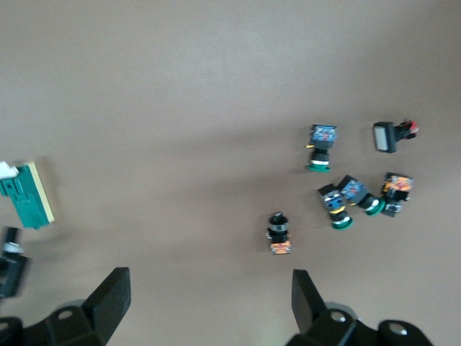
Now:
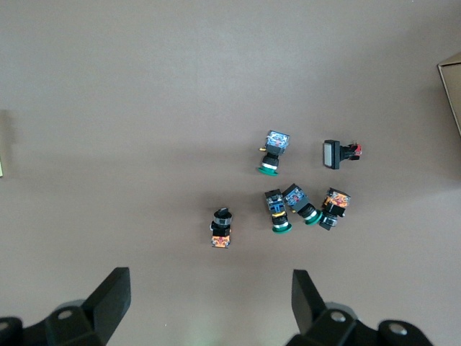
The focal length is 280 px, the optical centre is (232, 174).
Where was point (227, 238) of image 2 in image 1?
[287, 243]
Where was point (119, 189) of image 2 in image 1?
[167, 212]
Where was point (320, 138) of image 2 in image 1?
[368, 122]
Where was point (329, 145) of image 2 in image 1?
[381, 129]
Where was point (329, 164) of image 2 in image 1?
[384, 148]
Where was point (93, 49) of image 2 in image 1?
[117, 77]
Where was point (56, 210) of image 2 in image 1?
[110, 244]
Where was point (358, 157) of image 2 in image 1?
[414, 135]
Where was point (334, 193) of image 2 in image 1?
[394, 177]
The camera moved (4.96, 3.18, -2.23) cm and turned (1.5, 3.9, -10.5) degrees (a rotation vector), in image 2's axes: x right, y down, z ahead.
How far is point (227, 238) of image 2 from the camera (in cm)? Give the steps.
Match in image 1: (287, 243)
Lens distortion: small
Corrected for the turn = (287, 243) rotated by (-1.5, -3.9, 10.5) degrees = (254, 257)
Shift in x = 254 - 227 = 27 px
Pixels from centre = 254 - 232 = 22 px
Depth = (focal length · move right - pixels from centre · move ahead) / shift = (280 · 4.96 - 22 · (-2.23)) / 27 = (1388.8 - (-49.06)) / 27 = 1437.86 / 27 = 53.3 cm
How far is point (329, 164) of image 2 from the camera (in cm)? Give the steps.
Match in image 1: (384, 148)
Lens distortion: small
Corrected for the turn = (384, 148) rotated by (-1.5, -3.9, 10.5) degrees = (362, 182)
Shift in x = 362 - 329 = 33 px
Pixels from centre = 362 - 232 = 130 px
Depth = (focal length · move right - pixels from centre · move ahead) / shift = (280 · 4.96 - 130 · (-2.23)) / 33 = (1388.8 - (-289.9)) / 33 = 1678.7 / 33 = 50.9 cm
